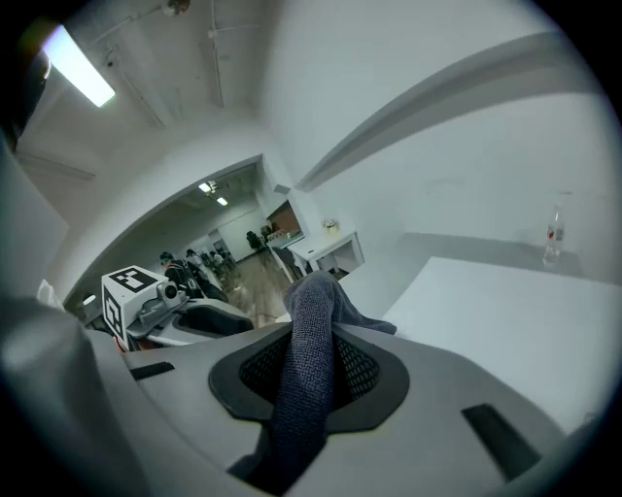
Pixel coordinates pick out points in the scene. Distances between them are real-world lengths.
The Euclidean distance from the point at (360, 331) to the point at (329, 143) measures 1.18 metres.
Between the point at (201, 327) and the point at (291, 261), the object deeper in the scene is the point at (291, 261).
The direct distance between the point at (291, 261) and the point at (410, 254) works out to 1.84 metres.
